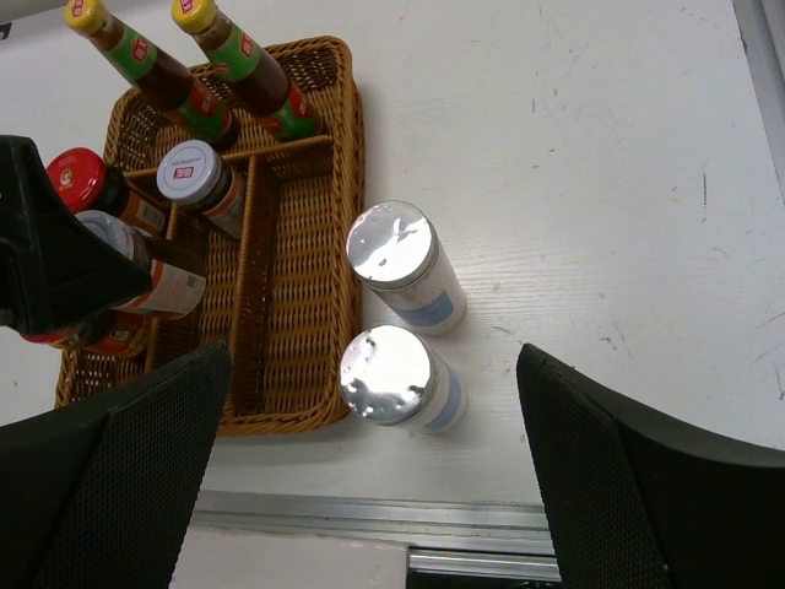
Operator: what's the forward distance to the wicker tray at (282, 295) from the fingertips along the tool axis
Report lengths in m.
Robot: approx. 0.226 meters
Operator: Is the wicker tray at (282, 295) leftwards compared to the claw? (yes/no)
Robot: yes
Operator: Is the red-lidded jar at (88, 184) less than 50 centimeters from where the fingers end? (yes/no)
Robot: yes
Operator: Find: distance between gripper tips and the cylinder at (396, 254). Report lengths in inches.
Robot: approx. 6.2 inches
